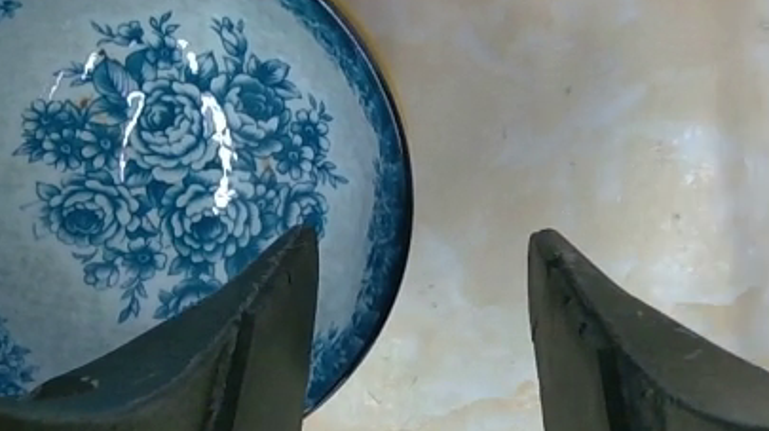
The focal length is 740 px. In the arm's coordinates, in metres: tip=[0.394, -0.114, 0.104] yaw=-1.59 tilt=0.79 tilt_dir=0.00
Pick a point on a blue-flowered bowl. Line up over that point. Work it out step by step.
Blue-flowered bowl: pixel (126, 154)
Spot straight below the gripper: (431, 192)
Error right in the image ≈ -0.079 m
Error up in the image ≈ 0.016 m
Image right, in the arm's axes = (cos(yaw), sin(yaw)) = (cos(-1.59), sin(-1.59)) = (-0.019, -1.000)
Image up, in the arm's axes = (-sin(yaw), cos(yaw)) = (1.000, -0.019)
Move = error right × image right + error up × image up = -0.079 × (-0.019, -1.000) + 0.016 × (1.000, -0.019) = (0.018, 0.079) m
New position = tip + move = (0.394, -0.114) + (0.018, 0.079) = (0.412, -0.035) m
Length of the move = √(0.018² + 0.079²) = 0.081 m
Lined up to begin with (within 0.02 m)? 0.081 ≥ 0.02, so no
